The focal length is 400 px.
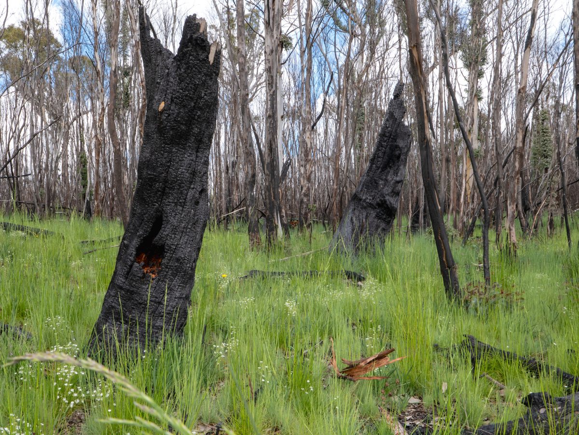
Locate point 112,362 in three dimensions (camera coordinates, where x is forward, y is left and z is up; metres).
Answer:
(1.96, 0.87, -0.71)

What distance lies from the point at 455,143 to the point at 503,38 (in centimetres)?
316

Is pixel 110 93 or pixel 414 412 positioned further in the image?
pixel 110 93

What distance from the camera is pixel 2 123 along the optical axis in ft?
44.6

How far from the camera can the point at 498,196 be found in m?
4.89

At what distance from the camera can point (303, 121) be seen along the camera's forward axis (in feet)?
34.5

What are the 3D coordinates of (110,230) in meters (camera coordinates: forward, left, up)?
(6.20, 2.78, -0.20)

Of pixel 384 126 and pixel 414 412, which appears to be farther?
pixel 384 126

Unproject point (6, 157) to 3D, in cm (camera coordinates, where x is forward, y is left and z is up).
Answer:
(610, 433, 92)

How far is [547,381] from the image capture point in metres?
2.11

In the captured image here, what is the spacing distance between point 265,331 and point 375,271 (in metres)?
2.22

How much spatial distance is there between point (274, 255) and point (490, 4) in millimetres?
8101

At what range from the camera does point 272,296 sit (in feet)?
10.4

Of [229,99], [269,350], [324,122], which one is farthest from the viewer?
[324,122]

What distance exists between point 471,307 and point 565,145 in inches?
380

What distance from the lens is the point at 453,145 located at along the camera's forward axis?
337 inches

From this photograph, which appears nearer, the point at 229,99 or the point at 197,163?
the point at 197,163

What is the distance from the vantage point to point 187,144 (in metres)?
2.11

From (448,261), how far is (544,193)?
4817 millimetres

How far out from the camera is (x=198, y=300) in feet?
9.98

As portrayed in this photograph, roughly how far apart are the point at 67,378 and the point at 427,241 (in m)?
6.13

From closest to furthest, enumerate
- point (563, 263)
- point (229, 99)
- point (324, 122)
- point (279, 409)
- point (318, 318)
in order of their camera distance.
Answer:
point (279, 409) < point (318, 318) < point (563, 263) < point (229, 99) < point (324, 122)

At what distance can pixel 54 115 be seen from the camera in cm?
1023
